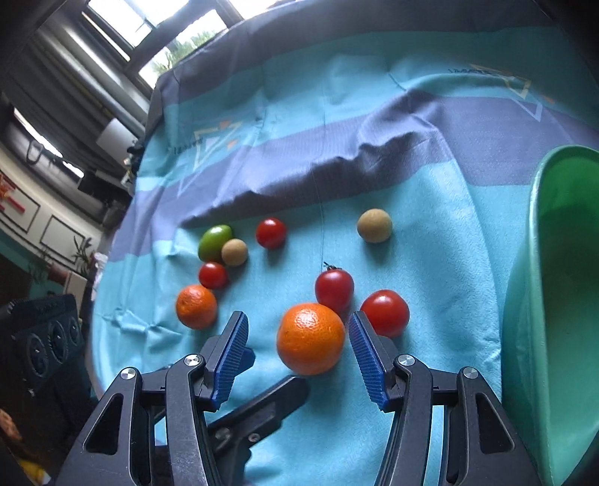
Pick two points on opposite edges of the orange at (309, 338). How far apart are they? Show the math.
Real size ≈ 3.7 cm
Opposite edges: (278, 331), (342, 347)
Apparent size = √((342 − 278)² + (347 − 331)²) = 66 px
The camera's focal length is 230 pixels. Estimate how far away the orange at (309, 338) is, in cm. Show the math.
Depth = focal length × real size / apparent size = 230 × 3.7 / 66 = 12.9 cm
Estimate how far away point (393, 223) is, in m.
0.168
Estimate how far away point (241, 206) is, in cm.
23.0
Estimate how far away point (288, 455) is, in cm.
11.8
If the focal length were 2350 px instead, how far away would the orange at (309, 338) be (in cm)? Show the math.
Depth = focal length × real size / apparent size = 2350 × 3.7 / 66 = 131.7 cm
